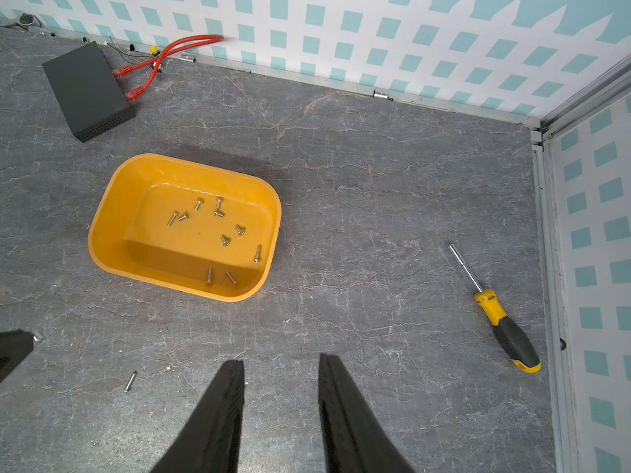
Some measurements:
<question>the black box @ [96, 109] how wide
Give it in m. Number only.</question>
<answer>0.100</answer>
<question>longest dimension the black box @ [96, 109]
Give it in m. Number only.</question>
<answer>0.162</answer>
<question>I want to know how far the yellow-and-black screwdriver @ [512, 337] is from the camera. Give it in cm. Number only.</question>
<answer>36.3</answer>
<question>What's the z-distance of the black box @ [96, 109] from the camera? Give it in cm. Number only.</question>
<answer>44.9</answer>
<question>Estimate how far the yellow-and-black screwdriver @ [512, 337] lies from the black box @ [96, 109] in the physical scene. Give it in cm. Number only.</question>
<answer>71.5</answer>
